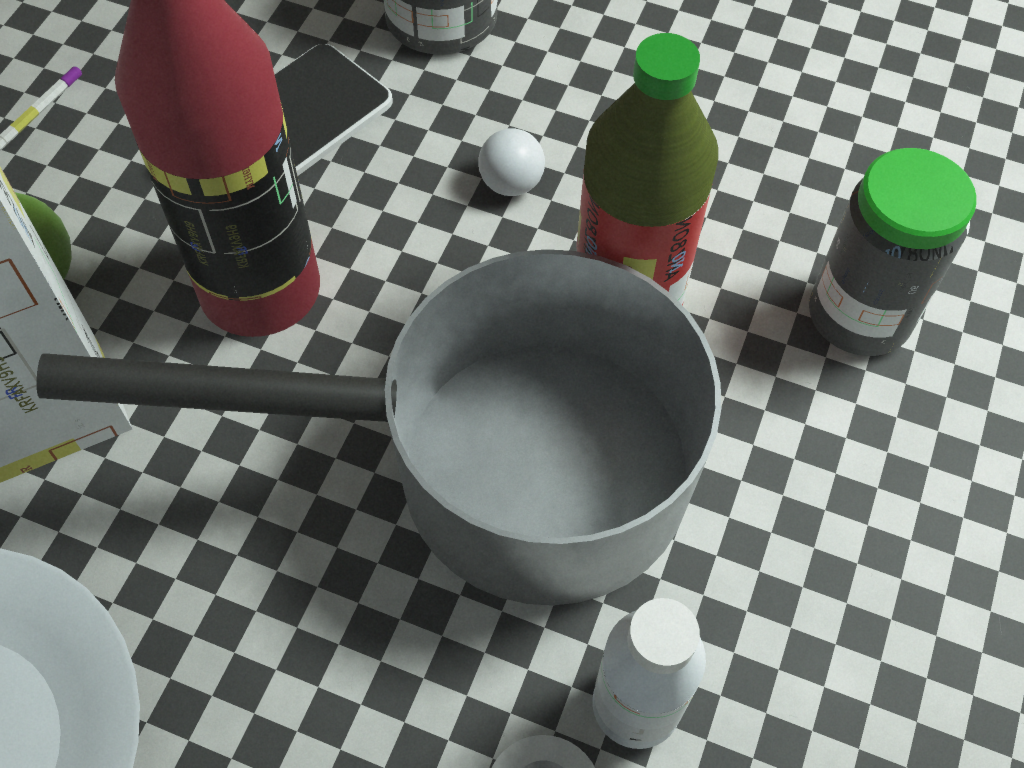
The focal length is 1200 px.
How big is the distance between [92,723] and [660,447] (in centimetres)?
33.7

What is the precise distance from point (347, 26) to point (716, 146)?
0.359 metres

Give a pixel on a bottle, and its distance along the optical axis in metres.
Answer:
(648, 673), 0.528 metres

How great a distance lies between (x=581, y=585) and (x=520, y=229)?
0.834ft

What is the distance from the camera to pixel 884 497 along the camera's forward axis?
68.4 centimetres

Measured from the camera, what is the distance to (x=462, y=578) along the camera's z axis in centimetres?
65.6

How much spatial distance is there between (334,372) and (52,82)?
312mm

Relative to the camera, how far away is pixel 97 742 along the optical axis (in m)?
0.599

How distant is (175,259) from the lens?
75.9 cm

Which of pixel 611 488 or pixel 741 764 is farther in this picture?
pixel 611 488

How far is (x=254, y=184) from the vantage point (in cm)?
61.8

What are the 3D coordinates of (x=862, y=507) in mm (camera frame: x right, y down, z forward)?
(198, 70, 680)

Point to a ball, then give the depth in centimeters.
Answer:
(511, 162), 75.2 centimeters

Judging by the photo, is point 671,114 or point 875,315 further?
point 875,315

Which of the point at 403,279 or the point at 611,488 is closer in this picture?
the point at 611,488

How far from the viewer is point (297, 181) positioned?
0.666 meters

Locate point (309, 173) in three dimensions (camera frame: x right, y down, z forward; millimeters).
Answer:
(-134, -139, 794)

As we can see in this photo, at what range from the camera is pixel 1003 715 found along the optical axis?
62.4 cm

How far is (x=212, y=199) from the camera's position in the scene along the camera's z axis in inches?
24.23
